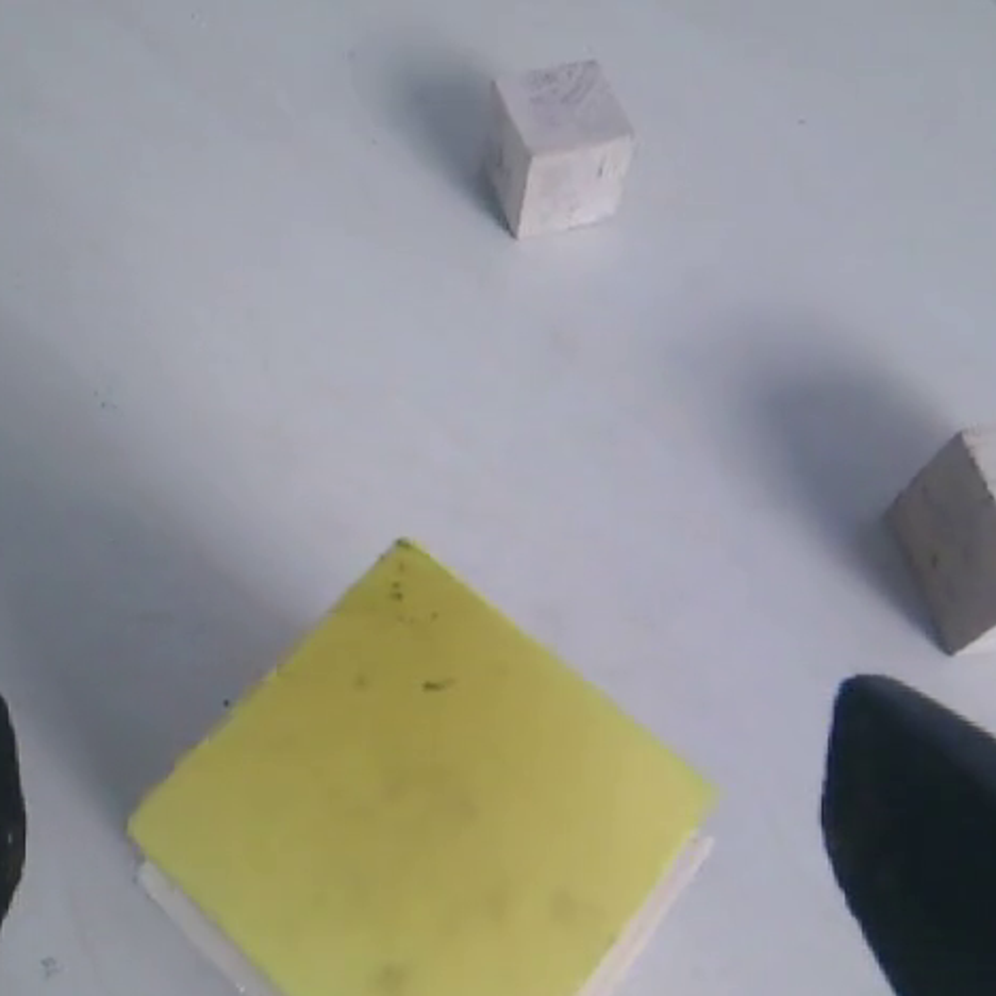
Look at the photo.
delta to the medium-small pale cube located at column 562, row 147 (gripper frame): 53 mm to the right / 51 mm up / 270 mm forward
